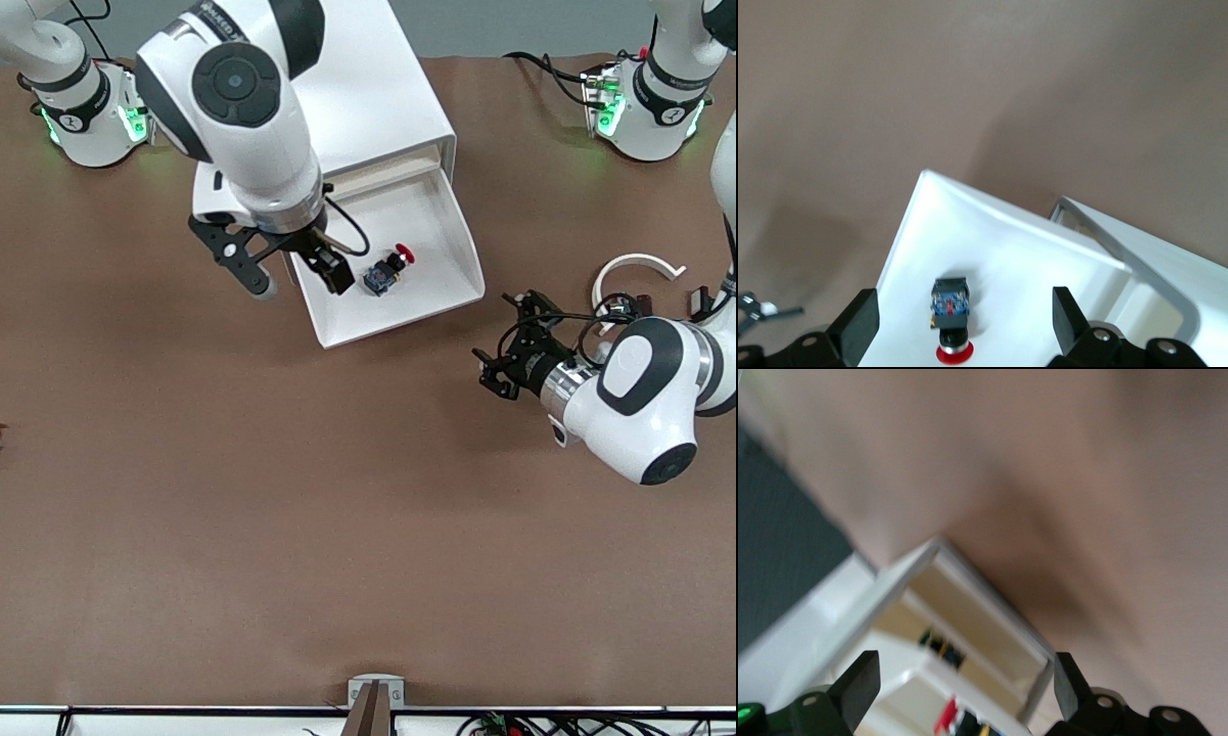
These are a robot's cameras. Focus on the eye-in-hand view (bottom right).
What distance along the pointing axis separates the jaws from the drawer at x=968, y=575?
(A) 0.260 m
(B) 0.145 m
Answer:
A
